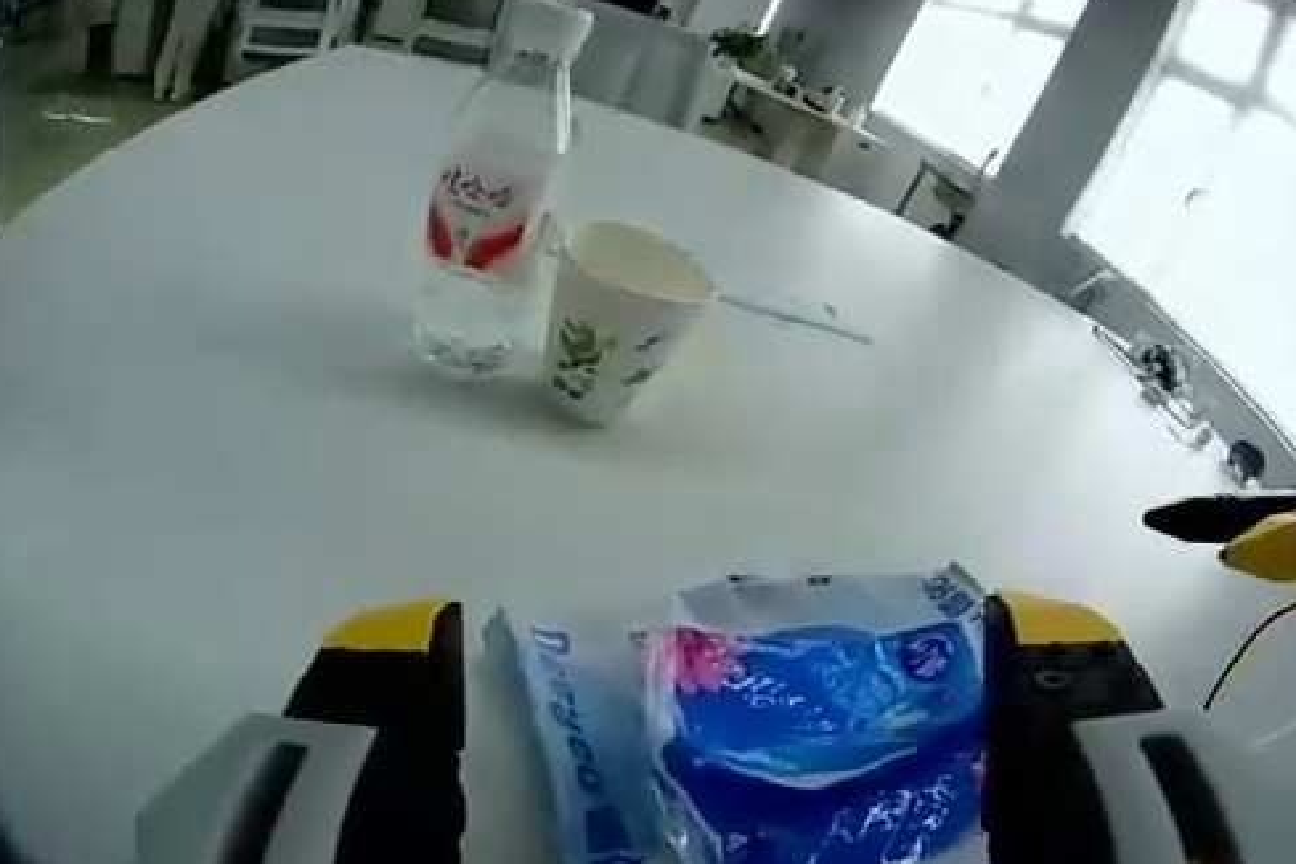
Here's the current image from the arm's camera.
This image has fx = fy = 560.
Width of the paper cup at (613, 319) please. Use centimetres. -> 6.3
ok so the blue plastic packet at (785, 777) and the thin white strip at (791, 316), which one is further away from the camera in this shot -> thin white strip
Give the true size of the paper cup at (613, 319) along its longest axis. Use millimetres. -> 93
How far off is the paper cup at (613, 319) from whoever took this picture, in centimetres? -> 22.8
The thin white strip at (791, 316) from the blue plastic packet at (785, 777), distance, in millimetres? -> 387
